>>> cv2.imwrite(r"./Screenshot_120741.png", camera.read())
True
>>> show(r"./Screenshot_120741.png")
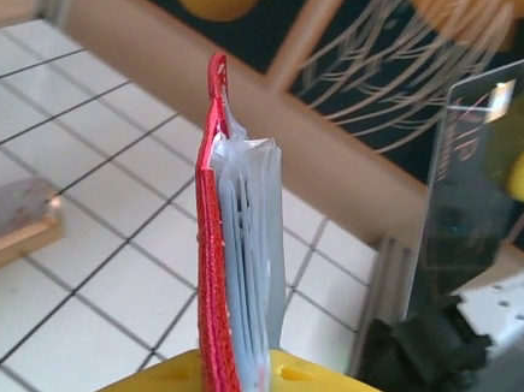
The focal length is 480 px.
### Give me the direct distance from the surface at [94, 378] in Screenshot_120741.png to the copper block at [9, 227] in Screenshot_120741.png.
172 mm

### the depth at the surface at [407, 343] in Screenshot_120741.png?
515 mm

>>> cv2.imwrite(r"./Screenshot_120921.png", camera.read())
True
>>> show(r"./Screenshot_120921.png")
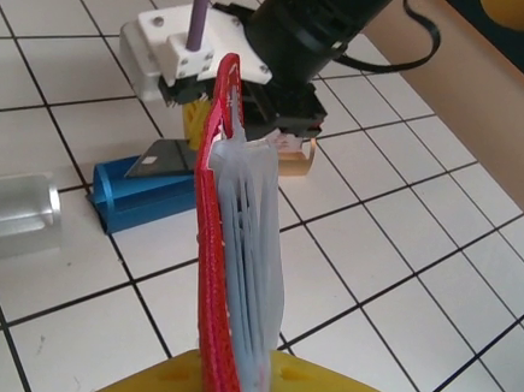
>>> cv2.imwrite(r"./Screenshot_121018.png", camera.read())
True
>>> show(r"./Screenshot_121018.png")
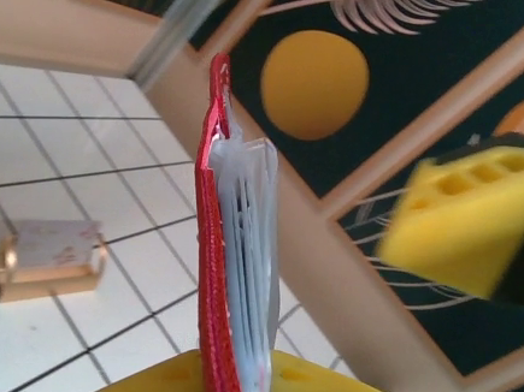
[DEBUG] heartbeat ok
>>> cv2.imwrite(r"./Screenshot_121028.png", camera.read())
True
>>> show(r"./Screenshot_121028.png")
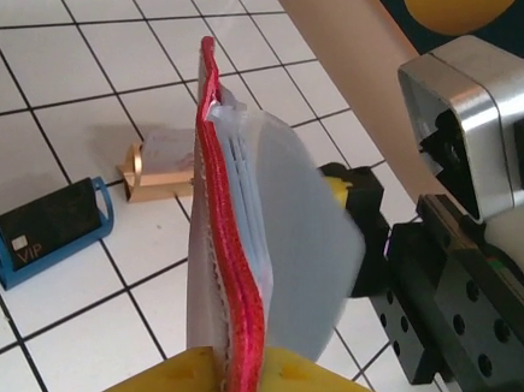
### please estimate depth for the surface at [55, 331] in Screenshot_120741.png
429 mm

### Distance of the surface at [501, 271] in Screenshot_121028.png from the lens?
164 mm

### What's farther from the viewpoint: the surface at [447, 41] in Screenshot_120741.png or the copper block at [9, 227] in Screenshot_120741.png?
The surface at [447, 41] in Screenshot_120741.png

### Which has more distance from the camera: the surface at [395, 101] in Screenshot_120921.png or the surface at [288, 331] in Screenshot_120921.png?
The surface at [395, 101] in Screenshot_120921.png

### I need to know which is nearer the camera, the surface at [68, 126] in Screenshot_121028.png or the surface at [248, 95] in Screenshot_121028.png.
The surface at [68, 126] in Screenshot_121028.png

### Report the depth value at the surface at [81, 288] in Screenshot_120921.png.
355 mm

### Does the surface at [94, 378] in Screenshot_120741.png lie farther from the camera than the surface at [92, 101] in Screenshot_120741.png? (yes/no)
No

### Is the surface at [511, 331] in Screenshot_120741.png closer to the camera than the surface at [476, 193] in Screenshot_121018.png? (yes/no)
No

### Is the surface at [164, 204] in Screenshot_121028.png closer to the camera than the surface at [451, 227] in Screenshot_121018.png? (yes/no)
No

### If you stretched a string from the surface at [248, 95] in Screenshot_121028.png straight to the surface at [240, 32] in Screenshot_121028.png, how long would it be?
124 mm

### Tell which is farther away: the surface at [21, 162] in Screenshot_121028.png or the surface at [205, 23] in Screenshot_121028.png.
The surface at [205, 23] in Screenshot_121028.png

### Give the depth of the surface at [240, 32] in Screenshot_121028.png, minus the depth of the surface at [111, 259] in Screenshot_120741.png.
192 mm

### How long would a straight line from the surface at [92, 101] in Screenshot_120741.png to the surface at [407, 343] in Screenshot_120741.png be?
543 mm

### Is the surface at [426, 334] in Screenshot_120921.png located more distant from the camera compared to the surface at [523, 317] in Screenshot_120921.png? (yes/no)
No

